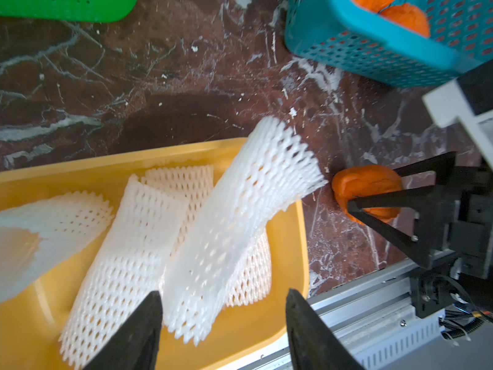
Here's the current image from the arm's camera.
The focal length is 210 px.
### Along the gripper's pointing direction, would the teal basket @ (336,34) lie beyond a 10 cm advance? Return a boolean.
True

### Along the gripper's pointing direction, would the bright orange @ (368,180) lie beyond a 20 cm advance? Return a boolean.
False

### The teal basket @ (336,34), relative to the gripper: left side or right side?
Relative to my fingers, the teal basket @ (336,34) is on my right.

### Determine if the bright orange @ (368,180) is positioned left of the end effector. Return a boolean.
False

